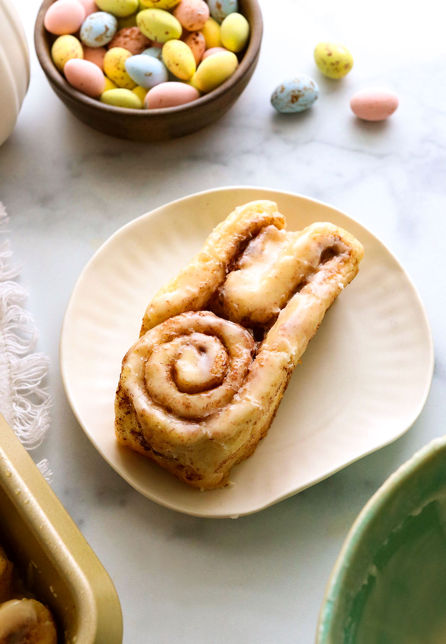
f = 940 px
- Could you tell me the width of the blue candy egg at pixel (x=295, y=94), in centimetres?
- 1.9 centimetres.
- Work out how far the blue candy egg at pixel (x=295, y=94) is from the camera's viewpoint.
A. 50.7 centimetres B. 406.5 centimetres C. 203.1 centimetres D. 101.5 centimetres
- A
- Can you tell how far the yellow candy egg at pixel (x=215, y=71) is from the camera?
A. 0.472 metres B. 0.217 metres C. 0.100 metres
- A
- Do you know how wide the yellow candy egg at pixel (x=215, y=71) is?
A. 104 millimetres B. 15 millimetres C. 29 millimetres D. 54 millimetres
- B
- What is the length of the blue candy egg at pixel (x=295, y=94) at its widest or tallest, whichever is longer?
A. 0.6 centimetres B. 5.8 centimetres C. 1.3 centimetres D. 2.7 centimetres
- D
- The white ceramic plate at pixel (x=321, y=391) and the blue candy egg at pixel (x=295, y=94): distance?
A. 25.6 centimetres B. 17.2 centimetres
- B
